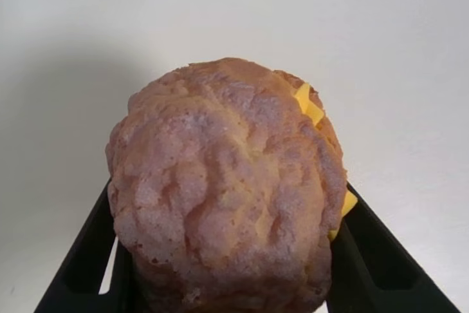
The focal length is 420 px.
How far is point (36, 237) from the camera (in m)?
0.214
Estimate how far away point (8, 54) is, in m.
0.213
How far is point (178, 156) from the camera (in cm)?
8.3
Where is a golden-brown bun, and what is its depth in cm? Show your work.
Location: (228, 177)
Edges: (115, 232), (342, 167)
Apparent size = √((342 - 115)² + (232 - 167)²) = 236 px
Actual size ≈ 4.9 cm
Distance from the camera = focal length × actual size / apparent size = 420 × 4.9 / 236 = 8.7 cm
